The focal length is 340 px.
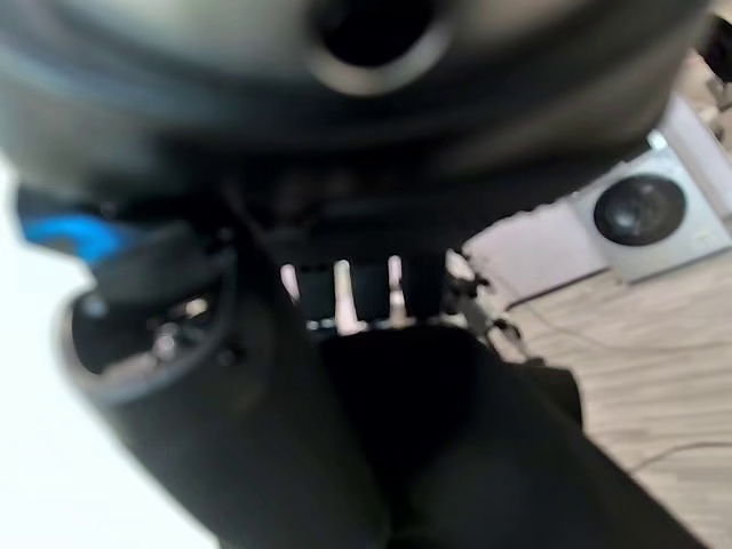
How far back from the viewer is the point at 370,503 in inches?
2.93

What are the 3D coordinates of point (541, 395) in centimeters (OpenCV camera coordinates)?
(4.5, 2.8, 8.8)

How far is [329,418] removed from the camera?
68mm

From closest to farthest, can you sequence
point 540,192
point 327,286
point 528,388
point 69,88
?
point 69,88, point 540,192, point 528,388, point 327,286

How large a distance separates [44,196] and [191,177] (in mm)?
22

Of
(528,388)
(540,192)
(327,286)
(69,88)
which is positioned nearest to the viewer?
(69,88)

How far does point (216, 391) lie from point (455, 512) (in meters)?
0.057

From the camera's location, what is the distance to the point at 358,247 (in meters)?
0.071

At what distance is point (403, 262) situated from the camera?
4.10 inches

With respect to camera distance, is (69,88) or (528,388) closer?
(69,88)

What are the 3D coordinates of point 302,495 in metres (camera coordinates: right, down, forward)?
(-0.012, 0.039, 0.064)

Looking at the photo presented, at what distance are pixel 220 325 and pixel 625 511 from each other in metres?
0.092

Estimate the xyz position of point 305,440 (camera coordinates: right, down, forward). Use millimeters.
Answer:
(-11, 28, 62)

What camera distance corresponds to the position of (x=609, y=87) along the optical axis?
5.0 centimetres

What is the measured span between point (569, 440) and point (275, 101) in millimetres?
93

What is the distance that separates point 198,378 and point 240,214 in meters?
0.027

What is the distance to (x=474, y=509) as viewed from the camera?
0.073 metres

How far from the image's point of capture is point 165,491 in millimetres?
56

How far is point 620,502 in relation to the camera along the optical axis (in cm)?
7.6

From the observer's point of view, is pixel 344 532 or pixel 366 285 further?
pixel 366 285

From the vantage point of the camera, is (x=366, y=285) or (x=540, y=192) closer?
(x=540, y=192)

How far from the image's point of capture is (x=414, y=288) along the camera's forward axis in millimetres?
112
